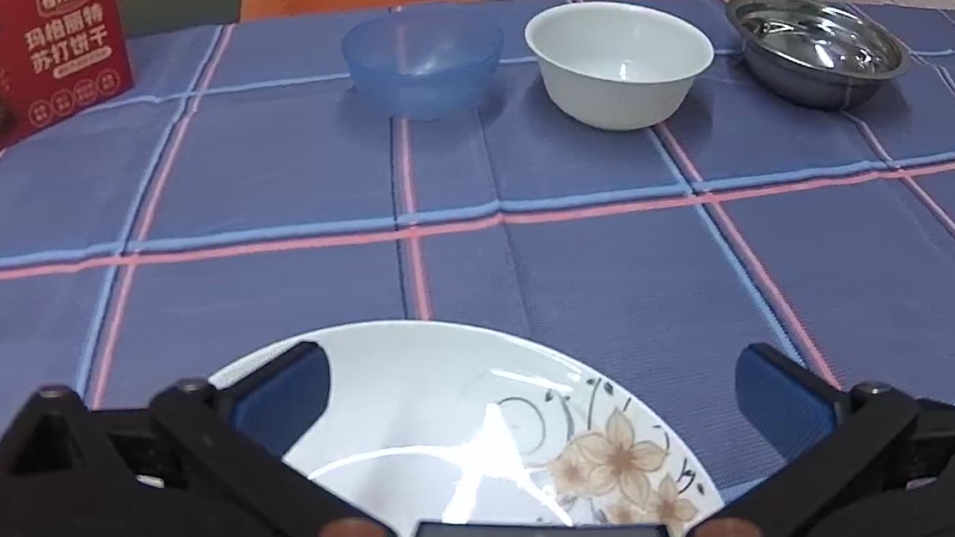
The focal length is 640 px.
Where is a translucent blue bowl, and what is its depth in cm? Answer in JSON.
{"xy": [445, 42], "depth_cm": 42.5}
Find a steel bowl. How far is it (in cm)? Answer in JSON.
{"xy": [823, 46], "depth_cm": 46.9}
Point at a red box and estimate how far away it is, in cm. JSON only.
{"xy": [20, 50], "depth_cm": 32.4}
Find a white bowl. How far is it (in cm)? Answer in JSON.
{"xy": [641, 46], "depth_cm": 43.0}
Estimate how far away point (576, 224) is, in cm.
32.1
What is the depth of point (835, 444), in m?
0.08
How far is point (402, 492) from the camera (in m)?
0.19
